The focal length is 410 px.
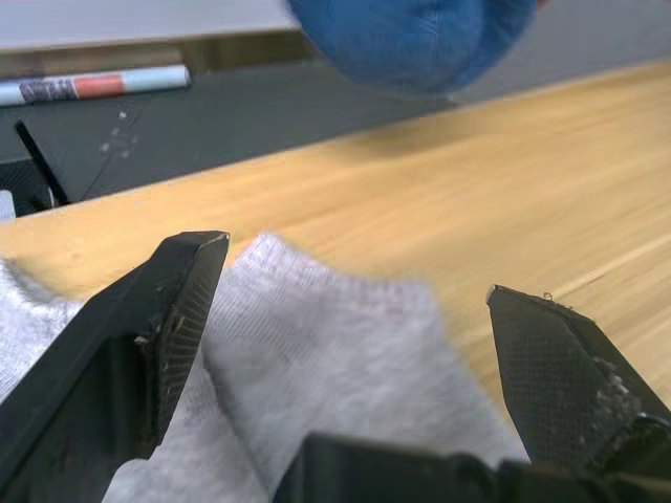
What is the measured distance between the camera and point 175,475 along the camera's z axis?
115mm

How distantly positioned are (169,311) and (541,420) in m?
0.072

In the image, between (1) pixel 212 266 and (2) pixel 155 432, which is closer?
(2) pixel 155 432

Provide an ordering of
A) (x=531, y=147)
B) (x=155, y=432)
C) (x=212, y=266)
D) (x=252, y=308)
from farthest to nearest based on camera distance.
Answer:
(x=531, y=147), (x=252, y=308), (x=212, y=266), (x=155, y=432)

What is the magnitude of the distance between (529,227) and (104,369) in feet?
0.566

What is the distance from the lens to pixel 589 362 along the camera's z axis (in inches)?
2.74

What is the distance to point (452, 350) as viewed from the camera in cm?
14.0

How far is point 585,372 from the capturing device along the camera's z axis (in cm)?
7.0

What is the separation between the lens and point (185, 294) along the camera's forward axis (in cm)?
7.3

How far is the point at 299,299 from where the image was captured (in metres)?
0.149

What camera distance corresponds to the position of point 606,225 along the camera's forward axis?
18.4 cm

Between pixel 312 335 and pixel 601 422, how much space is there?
0.090 meters

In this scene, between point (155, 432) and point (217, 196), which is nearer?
point (155, 432)

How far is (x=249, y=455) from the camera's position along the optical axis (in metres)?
0.125

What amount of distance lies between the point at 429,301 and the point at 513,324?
0.194 feet

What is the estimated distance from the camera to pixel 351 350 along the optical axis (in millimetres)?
137

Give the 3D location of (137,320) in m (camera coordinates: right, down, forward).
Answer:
(-0.031, 0.010, 0.064)

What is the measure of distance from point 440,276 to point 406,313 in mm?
28

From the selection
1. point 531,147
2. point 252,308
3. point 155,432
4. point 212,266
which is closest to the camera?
point 155,432

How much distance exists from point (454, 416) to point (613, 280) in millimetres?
100

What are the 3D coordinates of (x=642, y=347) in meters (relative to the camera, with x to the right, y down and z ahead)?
(0.119, 0.036, 0.158)

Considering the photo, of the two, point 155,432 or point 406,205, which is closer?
point 155,432

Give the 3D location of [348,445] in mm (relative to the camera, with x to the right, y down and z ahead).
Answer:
(2, 24, 52)
